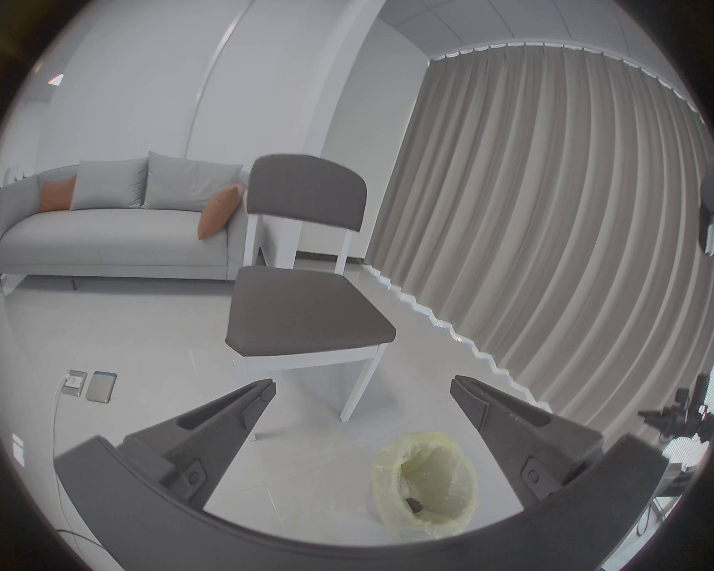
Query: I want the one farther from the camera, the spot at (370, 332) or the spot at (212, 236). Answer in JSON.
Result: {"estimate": "spot at (212, 236)"}
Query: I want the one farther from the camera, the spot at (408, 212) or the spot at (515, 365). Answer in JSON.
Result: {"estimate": "spot at (408, 212)"}
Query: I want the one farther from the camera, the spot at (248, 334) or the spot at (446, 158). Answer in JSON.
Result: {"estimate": "spot at (446, 158)"}
